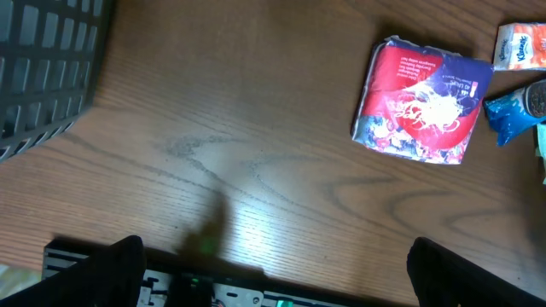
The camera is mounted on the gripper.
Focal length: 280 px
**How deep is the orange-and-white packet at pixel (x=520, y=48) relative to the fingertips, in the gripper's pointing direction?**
27.4cm

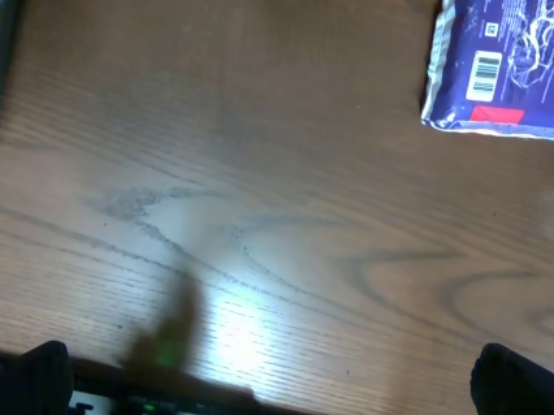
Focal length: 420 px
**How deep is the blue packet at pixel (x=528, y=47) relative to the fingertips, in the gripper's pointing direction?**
25.3cm

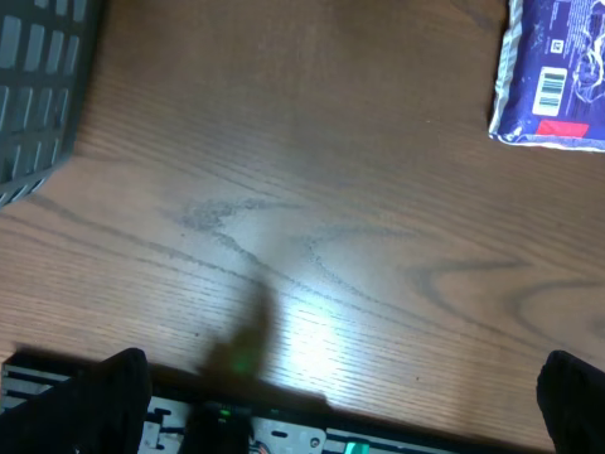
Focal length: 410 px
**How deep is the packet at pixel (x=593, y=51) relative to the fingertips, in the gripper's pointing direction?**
25.5cm

